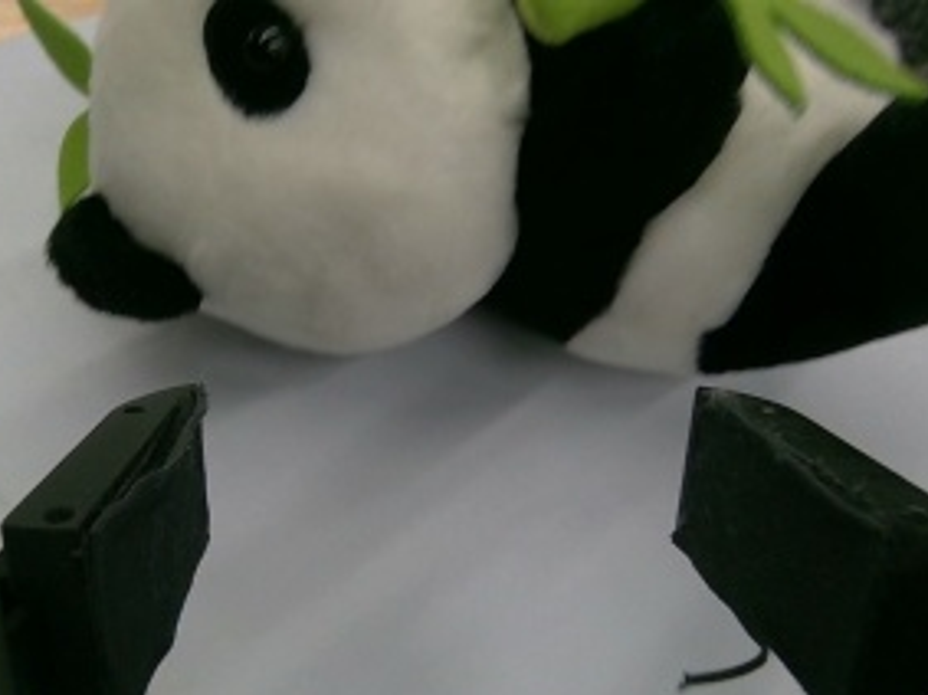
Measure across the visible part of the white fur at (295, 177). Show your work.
Real size ≈ 9.7 cm
Edges: (96, 177), (513, 177)
Size in pixels = 513 − 96 = 417 px
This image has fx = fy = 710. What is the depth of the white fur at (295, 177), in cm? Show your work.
Depth = focal length × real size ÷ size in pixels = 710 × 9.7 ÷ 417 = 16.5 cm
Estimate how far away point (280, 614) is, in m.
0.177
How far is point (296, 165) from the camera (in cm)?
15.4
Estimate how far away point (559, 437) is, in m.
0.215
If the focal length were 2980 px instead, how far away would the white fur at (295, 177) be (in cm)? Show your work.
Depth = focal length × real size ÷ size in pixels = 2980 × 9.7 ÷ 417 = 69.3 cm
